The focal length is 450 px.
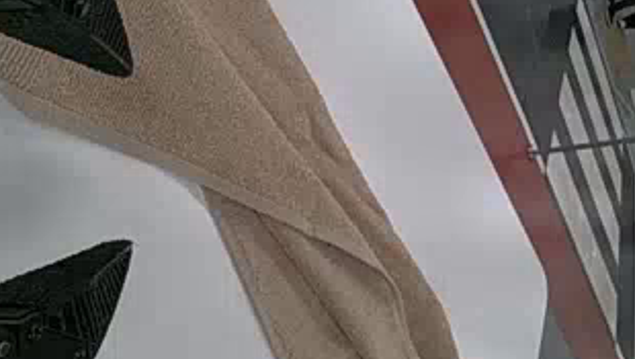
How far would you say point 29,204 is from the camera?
0.203 m

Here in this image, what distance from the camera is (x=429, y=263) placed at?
1.519ft

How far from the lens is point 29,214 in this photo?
7.95 inches

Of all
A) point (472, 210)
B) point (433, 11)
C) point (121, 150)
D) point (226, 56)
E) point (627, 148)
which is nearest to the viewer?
point (121, 150)

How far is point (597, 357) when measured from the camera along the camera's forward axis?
400.3cm

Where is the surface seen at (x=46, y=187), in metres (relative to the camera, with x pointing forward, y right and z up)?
(0.209, -0.132, -0.004)

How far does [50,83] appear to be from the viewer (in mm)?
209

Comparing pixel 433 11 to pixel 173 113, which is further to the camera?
pixel 433 11

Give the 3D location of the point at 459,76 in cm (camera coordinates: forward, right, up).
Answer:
(256.6, 81.5, 59.2)

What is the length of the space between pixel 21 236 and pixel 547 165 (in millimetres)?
3958

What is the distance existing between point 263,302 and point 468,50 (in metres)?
2.732

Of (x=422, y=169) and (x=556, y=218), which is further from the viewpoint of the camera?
(x=556, y=218)

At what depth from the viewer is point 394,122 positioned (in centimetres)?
44.5

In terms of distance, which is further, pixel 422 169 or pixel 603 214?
pixel 603 214

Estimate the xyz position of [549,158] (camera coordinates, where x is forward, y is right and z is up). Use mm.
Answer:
(3708, 1897, 172)

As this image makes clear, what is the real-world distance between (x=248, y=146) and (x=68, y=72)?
10.7 cm

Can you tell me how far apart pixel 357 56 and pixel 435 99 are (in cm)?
14.1

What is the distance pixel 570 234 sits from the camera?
3869mm

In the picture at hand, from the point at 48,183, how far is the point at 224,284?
118mm

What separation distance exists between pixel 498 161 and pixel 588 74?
3.275 metres

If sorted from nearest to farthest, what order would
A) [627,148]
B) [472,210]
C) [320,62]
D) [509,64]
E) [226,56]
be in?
1. [226,56]
2. [320,62]
3. [472,210]
4. [509,64]
5. [627,148]

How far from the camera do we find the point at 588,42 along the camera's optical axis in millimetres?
5470

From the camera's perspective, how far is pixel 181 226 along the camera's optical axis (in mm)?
260
